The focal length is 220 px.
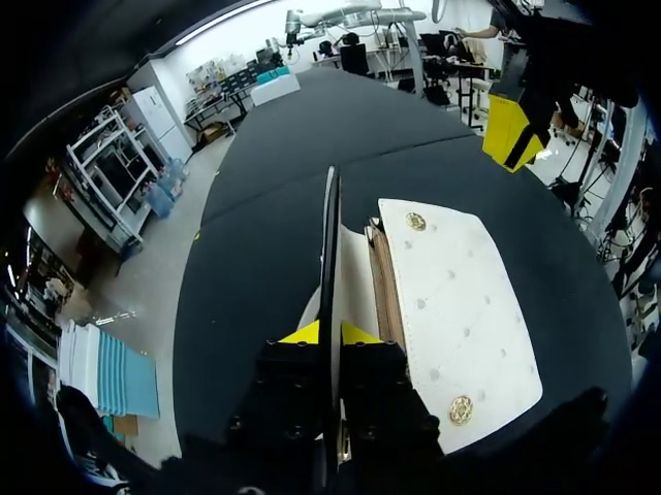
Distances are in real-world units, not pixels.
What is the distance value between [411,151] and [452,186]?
12.9 cm

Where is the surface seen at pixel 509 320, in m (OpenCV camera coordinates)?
(0.195, 0.081, 0.168)

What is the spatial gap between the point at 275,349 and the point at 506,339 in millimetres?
224

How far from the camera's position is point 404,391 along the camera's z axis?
6.1cm

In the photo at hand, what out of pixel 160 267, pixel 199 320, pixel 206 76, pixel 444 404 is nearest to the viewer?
pixel 444 404

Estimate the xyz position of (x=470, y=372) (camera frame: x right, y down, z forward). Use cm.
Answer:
(12.2, 11.1, 13.7)

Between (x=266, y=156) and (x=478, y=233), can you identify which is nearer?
(x=478, y=233)

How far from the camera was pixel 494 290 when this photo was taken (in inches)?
7.56

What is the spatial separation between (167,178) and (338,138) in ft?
10.65

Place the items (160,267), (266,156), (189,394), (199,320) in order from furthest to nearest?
(160,267) > (266,156) > (199,320) > (189,394)

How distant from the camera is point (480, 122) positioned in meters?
1.86

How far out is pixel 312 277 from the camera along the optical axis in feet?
0.91

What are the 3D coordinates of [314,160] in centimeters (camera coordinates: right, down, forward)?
(-3.4, -18.8, 45.6)

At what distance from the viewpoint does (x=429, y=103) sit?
0.54 meters

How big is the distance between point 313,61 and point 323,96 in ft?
15.39

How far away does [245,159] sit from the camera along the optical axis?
58.6 centimetres

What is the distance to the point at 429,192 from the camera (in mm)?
313

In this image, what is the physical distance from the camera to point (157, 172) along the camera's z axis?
255.2cm

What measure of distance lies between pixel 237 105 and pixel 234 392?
17.438ft

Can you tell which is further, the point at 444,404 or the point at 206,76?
the point at 206,76

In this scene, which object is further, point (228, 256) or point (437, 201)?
point (228, 256)

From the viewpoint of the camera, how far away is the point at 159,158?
281.7 centimetres

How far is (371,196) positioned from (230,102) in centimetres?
515.1
